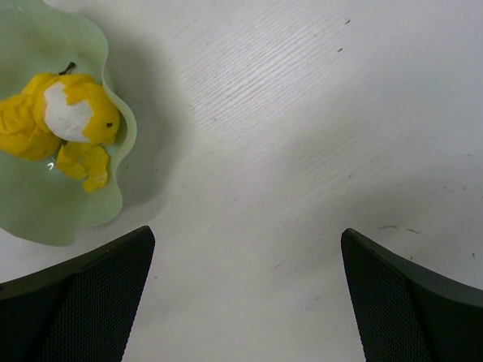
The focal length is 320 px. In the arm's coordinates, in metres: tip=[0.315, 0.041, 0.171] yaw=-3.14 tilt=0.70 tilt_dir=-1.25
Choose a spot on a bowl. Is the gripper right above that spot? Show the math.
Bowl: at (49, 220)
Where the gripper would land: (296, 181)
Error right in the image ≈ -0.249 m
Error up in the image ≈ -0.047 m
Image right, in the arm's axes = (cos(yaw), sin(yaw)) = (cos(-3.14), sin(-3.14)) = (-1.000, -0.002)
Image up, in the arm's axes = (-sin(yaw), cos(yaw)) = (0.002, -1.000)
Move = error right × image right + error up × image up = -0.249 × (-1.000, -0.002) + (-0.047) × (0.002, -1.000) = (0.249, 0.047) m
Goal = tip + move = (0.315, 0.041) + (0.249, 0.047) = (0.564, 0.088) m
Length of the move = √(0.249² + 0.047²) = 0.253 m
Lined up (within 0.02 m)? 0.253 ≥ 0.02, so no
